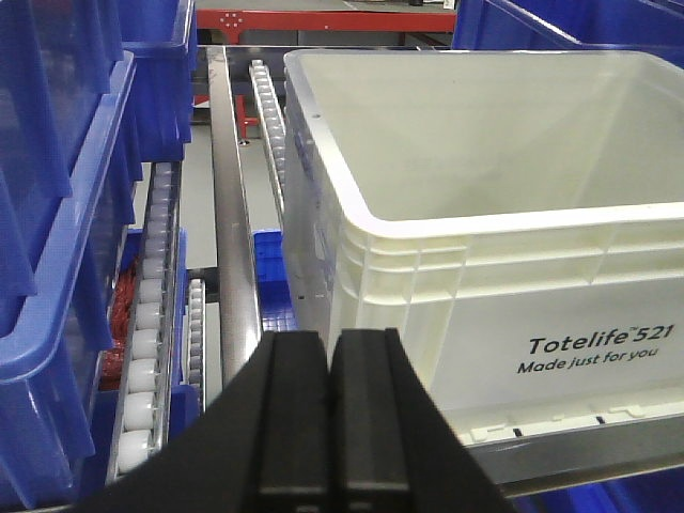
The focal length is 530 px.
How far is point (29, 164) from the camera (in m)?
0.313
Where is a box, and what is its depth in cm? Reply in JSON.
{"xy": [481, 310], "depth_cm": 32.1}
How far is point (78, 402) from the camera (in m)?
0.336
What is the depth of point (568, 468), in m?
0.449
